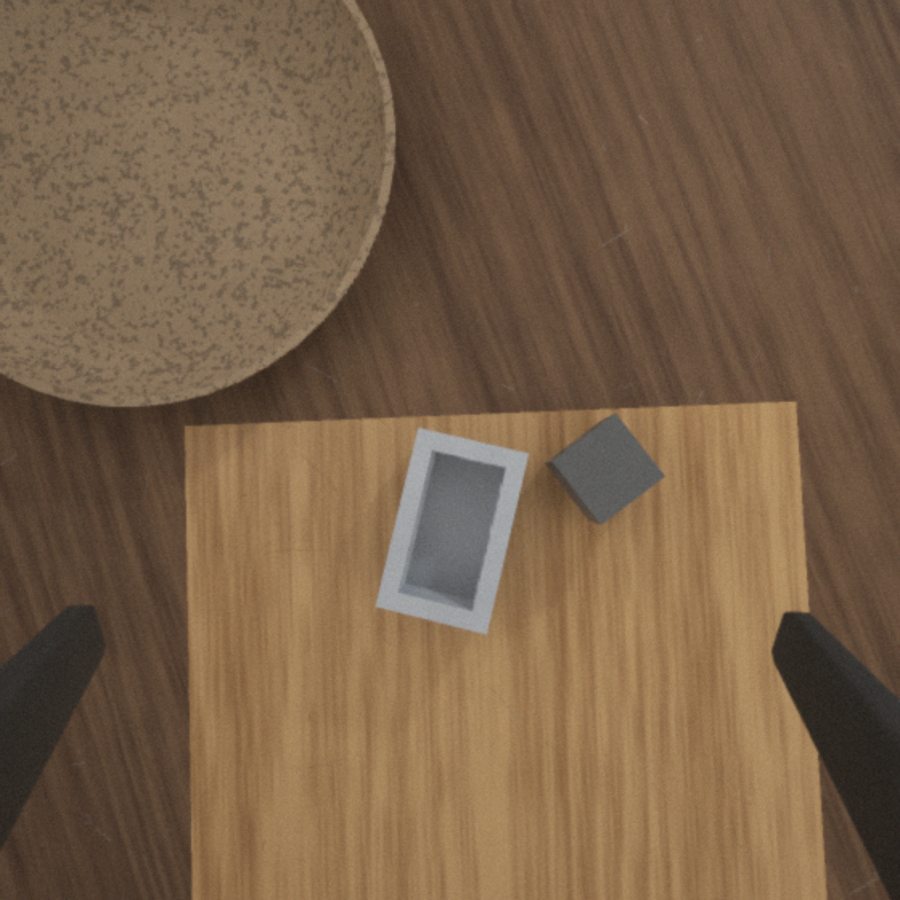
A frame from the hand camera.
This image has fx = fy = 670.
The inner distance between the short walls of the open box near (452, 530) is 63 millimetres.
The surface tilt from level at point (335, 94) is 26 deg.
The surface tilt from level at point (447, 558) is 0 deg.
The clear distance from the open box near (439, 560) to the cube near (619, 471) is 10 millimetres.
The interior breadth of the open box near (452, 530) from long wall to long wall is 33 millimetres.
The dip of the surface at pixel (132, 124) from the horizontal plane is 0 deg.
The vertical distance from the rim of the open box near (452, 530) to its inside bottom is 26 millimetres.
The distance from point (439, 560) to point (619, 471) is 92 millimetres.
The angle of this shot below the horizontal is 86 deg.
